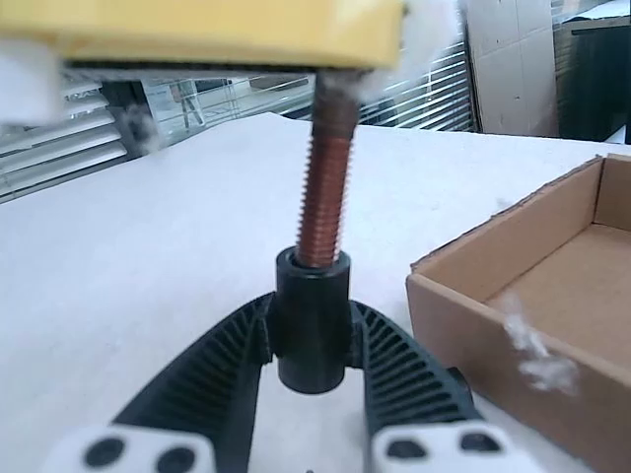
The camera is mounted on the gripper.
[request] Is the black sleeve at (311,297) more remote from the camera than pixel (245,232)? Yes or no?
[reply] No
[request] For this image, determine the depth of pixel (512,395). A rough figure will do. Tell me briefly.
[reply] Approximately 16 cm.
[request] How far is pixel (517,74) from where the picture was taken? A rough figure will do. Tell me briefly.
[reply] Pixel (517,74) sits about 122 cm away.
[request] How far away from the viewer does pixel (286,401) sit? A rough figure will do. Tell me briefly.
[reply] 18 cm.
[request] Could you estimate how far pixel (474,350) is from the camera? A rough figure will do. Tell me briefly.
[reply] About 17 cm from the camera.
